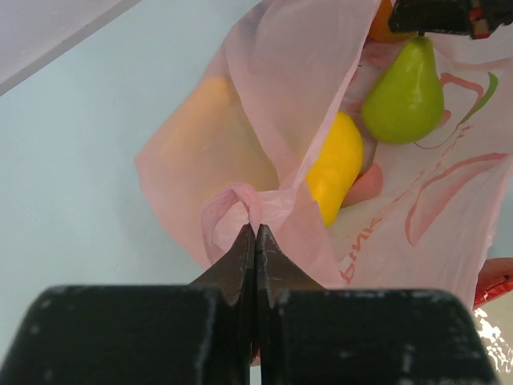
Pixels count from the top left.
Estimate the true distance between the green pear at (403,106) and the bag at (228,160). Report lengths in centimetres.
19.1 cm

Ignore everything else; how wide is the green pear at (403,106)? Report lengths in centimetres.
6.8 cm

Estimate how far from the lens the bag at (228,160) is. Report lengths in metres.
0.366 m

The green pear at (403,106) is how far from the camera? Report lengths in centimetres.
27.9 cm

